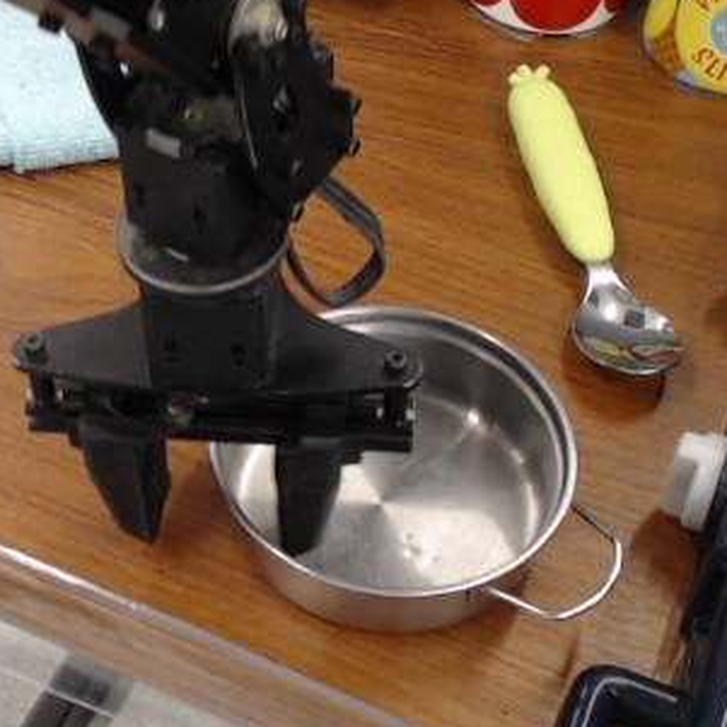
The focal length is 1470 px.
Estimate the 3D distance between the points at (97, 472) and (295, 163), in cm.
11.4
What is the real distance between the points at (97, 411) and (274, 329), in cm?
5.0
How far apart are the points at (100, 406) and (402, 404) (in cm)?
7.6
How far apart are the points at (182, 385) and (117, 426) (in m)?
0.024
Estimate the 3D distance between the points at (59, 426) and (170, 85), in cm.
11.0
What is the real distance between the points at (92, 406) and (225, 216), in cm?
8.6
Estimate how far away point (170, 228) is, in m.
0.322
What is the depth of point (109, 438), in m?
0.371
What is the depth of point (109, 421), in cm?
37.2
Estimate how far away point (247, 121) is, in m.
0.287
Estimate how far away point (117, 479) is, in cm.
38.3
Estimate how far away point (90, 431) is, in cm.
37.1
